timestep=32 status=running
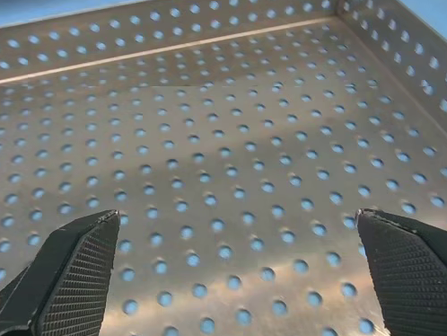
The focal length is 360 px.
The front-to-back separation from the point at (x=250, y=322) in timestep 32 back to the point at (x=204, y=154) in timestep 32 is 61 mm.
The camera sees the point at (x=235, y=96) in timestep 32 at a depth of 269 mm.
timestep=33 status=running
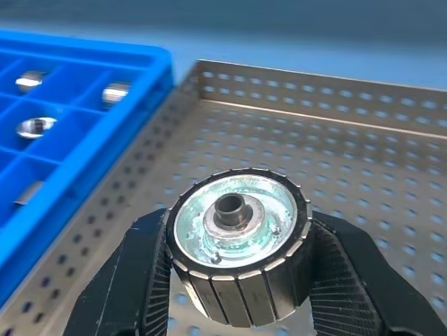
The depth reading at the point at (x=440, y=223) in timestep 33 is 247 mm.
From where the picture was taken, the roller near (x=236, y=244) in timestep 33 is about 80 mm away.
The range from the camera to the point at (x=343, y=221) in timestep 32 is 207 mm.
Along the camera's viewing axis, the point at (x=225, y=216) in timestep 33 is 82 mm out.
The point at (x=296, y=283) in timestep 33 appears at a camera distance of 83 mm.
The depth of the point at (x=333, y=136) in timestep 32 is 244 mm.
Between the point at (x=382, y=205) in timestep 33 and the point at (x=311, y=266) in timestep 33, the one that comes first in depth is the point at (x=311, y=266) in timestep 33.
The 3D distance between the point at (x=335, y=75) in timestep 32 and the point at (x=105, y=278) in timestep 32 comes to 243 mm.
